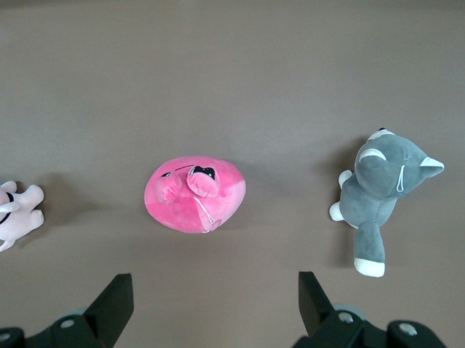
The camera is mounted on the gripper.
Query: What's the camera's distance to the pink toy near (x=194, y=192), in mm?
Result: Roughly 453 mm.
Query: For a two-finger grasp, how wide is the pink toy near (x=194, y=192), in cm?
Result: Roughly 17.3 cm.
